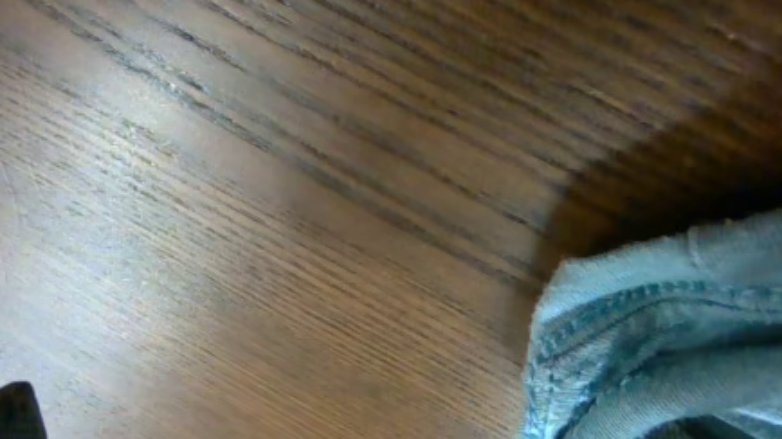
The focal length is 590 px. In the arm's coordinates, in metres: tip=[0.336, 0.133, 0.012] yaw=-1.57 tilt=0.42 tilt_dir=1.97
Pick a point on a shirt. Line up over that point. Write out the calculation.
Shirt: pixel (692, 348)
Where the gripper would land: (368, 325)
Offset right in the image: about 0.048 m
Offset up in the image: about 0.020 m, ignoring height (the point only appears below the landing spot because of the viewpoint)
Image right, in the arm's axes = (cos(yaw), sin(yaw)) = (cos(-1.57), sin(-1.57)) = (0.001, -1.000)
Image up, in the arm's axes = (-sin(yaw), cos(yaw)) = (1.000, 0.001)
Move = offset right * image right + offset up * image up = 0.048 * (0.001, -1.000) + 0.020 * (1.000, 0.001) = (0.020, -0.048) m
New position = tip + move = (0.336, 0.133) + (0.020, -0.048) = (0.356, 0.085) m
Length of the move = sqrt(0.020^2 + (-0.048)^2) = 0.052 m
Lined up before moving (within 0.02 m)? 0.052 >= 0.02, so no
